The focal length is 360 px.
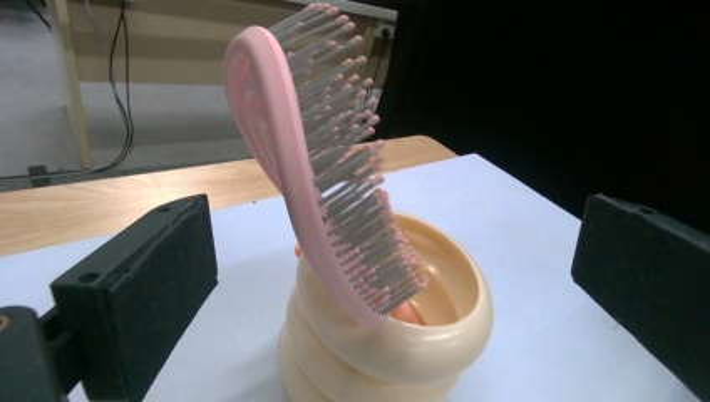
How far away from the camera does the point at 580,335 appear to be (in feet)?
1.04

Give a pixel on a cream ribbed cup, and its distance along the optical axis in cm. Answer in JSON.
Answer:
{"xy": [394, 352], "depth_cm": 15.3}

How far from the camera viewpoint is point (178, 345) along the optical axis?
222 mm

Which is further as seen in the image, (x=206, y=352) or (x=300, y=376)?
(x=206, y=352)

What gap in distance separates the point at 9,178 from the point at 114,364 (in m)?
1.63

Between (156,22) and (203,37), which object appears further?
(203,37)

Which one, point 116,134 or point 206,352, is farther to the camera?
point 116,134

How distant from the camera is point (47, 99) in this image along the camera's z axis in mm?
1676

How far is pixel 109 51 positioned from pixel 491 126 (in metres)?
1.25

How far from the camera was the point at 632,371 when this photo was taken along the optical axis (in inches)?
11.79

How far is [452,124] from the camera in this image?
1.28m

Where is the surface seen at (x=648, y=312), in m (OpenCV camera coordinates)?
(0.062, 0.024, 0.076)

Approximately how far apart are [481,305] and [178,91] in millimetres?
2225

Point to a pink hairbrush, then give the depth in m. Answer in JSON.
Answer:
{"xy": [324, 158], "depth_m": 0.108}

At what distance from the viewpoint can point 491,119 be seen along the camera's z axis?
1.13 meters

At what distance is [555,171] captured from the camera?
97.0cm

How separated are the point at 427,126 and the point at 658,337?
1.38m

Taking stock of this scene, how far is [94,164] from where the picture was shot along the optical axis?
136.5cm

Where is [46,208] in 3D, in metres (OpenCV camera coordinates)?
(-0.257, 0.006, 0.300)
